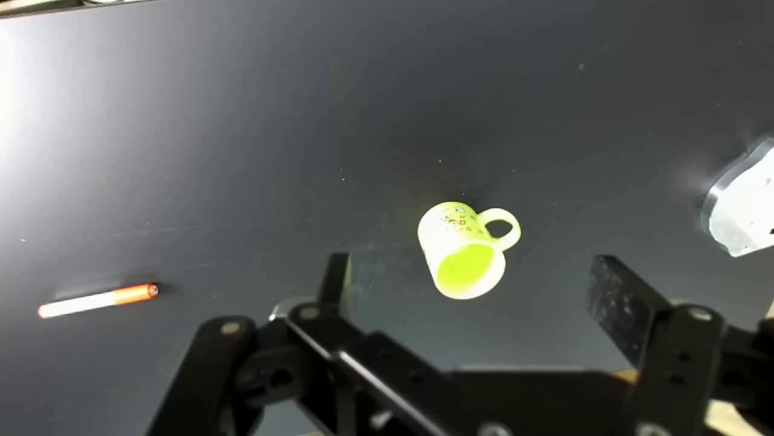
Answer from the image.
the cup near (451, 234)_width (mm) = 105
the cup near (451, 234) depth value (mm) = 520
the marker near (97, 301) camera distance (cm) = 55.7
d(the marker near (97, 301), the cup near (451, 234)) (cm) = 44.9
